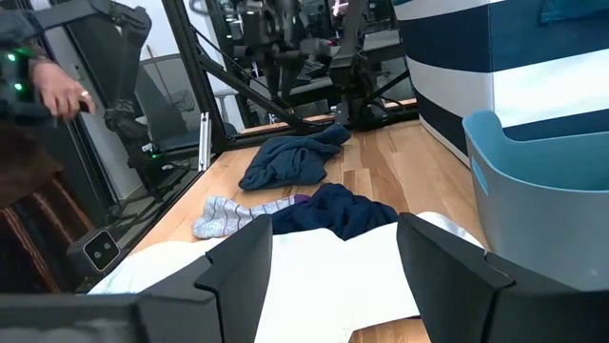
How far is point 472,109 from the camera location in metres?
0.373

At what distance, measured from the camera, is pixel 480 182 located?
10.46 inches

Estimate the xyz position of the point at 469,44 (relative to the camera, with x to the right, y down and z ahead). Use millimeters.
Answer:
(175, -139, 331)

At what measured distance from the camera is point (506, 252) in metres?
0.253

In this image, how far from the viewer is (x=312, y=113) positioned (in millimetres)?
1046

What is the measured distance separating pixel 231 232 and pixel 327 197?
15.6cm

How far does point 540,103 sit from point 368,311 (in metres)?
0.285

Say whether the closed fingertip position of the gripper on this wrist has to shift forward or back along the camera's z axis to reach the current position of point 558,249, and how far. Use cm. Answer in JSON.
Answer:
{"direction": "forward", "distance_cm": 9.7}

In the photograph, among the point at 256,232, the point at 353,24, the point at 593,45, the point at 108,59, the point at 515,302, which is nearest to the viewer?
the point at 515,302

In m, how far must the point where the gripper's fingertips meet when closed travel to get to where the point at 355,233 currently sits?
0.208

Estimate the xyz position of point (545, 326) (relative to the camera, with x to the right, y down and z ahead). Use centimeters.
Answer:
(3.7, 2.4, 4.8)

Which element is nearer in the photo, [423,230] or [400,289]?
[423,230]

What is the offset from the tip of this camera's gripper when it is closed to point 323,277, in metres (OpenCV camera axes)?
(0.003, 0.078, 0.174)

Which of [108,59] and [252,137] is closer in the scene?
[252,137]

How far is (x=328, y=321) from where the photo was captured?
0.836 ft

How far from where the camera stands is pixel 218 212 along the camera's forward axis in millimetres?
462

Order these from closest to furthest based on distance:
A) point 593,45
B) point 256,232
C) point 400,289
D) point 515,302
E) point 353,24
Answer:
point 515,302 < point 256,232 < point 400,289 < point 593,45 < point 353,24

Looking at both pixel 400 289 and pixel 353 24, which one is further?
pixel 353 24

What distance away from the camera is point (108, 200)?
8.594 ft

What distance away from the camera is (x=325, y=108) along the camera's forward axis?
107.9 centimetres

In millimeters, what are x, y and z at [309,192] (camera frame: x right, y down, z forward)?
(2, 32, 497)

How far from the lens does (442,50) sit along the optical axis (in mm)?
399

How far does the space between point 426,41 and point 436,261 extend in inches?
17.44

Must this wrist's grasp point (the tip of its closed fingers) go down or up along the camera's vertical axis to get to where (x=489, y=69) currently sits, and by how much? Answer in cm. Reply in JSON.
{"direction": "up", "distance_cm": 12.6}

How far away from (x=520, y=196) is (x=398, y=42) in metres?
0.966

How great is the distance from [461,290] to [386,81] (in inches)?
29.28

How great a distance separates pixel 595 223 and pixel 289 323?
0.230 m
